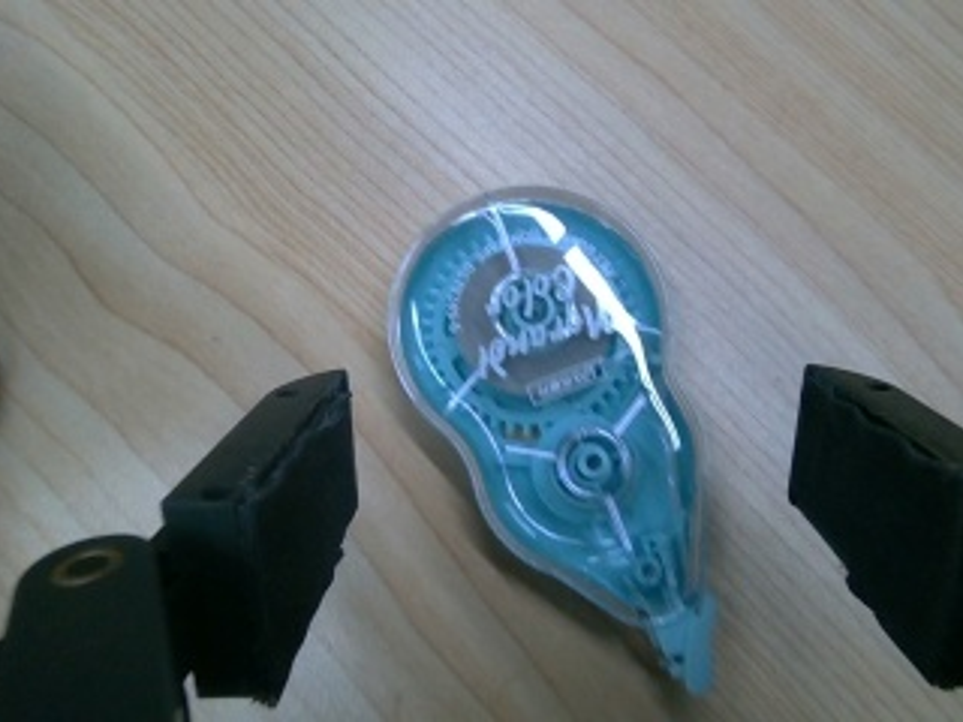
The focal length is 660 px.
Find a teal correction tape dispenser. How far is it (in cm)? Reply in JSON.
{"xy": [528, 302], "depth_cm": 11.6}
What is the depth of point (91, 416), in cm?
12.5
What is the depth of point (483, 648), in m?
0.117
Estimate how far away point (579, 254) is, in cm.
11.9
